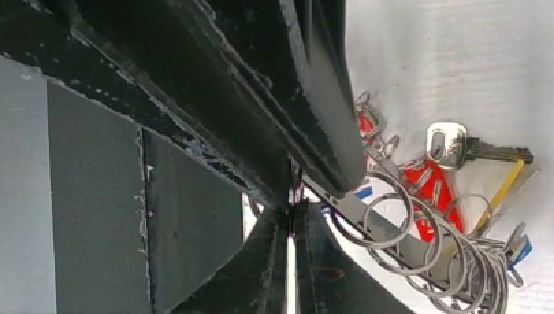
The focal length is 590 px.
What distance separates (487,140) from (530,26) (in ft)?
0.194

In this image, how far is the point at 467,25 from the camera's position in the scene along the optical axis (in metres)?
0.293

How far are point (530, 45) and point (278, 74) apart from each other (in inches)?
8.76

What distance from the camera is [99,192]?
36.5 cm

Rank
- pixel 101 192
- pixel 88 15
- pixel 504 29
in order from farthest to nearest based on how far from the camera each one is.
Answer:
pixel 101 192
pixel 504 29
pixel 88 15

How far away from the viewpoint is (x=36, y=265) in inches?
15.06

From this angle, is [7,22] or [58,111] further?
[58,111]

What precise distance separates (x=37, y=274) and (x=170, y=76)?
0.323m

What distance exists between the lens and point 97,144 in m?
0.363

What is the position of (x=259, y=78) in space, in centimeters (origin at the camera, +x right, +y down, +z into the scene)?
(-0.3, -1.4, 10.5)

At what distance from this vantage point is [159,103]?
0.108 meters

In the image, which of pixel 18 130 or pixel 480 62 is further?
pixel 18 130

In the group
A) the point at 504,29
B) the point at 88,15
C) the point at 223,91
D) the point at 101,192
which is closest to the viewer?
the point at 88,15

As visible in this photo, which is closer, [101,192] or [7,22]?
[7,22]

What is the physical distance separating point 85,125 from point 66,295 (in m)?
0.108

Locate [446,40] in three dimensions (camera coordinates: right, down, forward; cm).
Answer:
(8.7, -5.9, 29.7)

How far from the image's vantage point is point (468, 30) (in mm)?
293

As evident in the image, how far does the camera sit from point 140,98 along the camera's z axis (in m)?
0.110

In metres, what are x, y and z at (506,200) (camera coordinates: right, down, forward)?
(0.115, 0.022, 0.290)

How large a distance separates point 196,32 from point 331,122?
0.037 metres

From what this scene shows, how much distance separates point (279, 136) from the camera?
4.84 inches

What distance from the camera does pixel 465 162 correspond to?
0.970 ft

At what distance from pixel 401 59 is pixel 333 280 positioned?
0.752 feet
